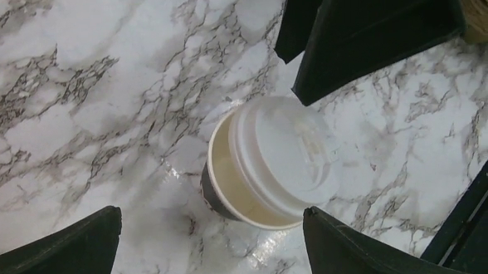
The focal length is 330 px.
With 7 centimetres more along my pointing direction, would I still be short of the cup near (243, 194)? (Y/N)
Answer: N
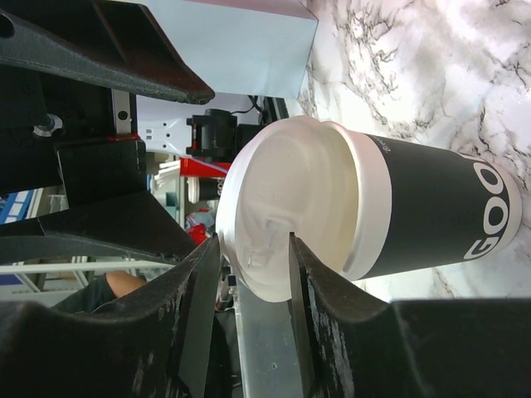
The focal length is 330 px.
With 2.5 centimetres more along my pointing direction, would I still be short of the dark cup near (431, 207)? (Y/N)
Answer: N
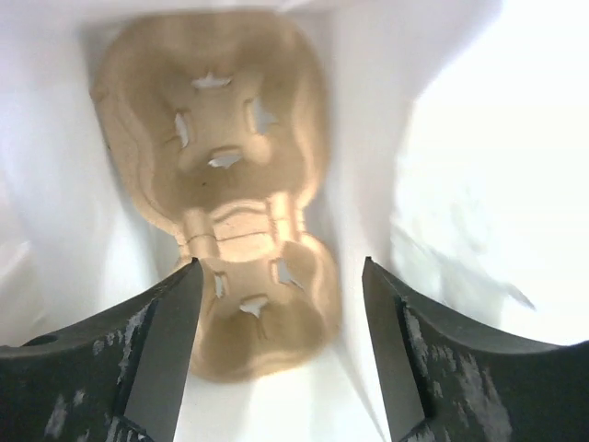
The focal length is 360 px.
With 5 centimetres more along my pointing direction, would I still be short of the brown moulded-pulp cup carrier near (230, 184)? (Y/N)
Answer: Y
